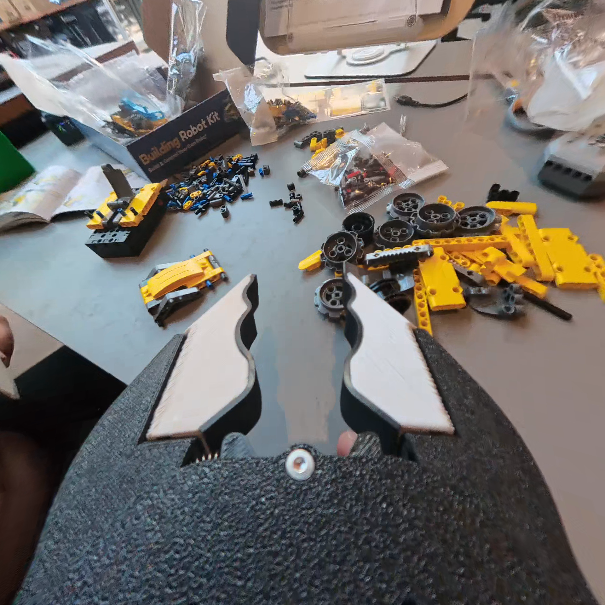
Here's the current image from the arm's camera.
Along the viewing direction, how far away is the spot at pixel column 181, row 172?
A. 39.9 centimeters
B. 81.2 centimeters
A
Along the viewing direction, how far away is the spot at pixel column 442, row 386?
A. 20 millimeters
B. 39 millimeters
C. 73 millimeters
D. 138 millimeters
C
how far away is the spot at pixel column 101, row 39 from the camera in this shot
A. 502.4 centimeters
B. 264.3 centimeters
B
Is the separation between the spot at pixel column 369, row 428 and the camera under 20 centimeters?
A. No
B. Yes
B
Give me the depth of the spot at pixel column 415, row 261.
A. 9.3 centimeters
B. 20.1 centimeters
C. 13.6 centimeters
B
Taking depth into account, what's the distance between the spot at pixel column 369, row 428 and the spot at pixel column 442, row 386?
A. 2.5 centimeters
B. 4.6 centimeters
A
